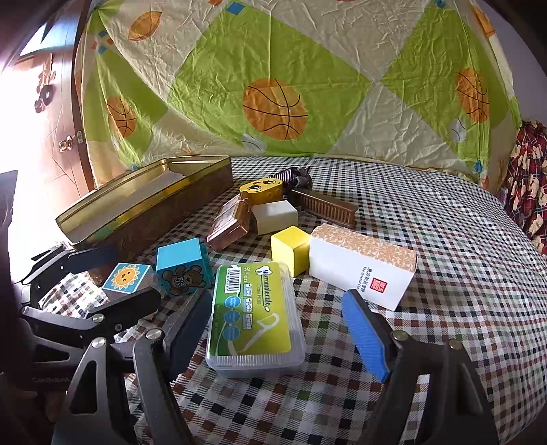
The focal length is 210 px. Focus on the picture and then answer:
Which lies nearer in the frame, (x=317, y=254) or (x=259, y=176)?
(x=317, y=254)

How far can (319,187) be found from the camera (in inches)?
13.19

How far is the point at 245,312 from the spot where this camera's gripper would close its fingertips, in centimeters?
2.5

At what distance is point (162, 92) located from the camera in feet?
1.409

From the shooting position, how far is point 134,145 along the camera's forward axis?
519 mm

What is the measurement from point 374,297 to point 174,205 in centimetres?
24.1

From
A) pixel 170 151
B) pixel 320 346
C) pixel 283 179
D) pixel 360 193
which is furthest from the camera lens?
pixel 170 151

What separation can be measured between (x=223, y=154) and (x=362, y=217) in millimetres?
440

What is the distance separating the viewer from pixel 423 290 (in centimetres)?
14.3

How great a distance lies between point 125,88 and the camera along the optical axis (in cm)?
41.0

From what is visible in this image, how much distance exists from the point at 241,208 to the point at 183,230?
8.7 centimetres

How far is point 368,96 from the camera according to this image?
366 millimetres

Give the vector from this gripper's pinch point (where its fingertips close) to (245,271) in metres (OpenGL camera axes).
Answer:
(-0.022, 0.012, -0.011)

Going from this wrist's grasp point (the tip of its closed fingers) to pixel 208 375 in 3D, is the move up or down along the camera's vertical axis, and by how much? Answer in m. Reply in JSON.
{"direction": "down", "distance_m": 0.047}

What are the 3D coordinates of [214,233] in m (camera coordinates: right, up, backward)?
(-0.058, 0.002, -0.193)

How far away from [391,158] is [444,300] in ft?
1.370

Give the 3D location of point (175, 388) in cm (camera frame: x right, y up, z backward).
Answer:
(-6.0, -9.1, -9.0)

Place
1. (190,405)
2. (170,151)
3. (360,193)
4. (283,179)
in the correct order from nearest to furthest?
(190,405), (283,179), (360,193), (170,151)

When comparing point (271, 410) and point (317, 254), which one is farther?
point (317, 254)

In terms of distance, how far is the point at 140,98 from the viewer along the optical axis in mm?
439

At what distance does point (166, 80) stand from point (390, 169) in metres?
0.628

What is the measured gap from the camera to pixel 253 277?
0.136m

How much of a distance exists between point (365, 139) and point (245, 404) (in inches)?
20.50

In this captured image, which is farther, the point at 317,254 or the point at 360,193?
the point at 360,193

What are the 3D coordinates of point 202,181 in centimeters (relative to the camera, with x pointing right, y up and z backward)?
(-10.6, 7.7, -28.4)

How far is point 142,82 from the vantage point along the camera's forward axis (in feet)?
1.337

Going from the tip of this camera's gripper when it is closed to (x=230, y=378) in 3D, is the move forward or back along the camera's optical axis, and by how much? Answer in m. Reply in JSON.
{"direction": "back", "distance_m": 0.029}
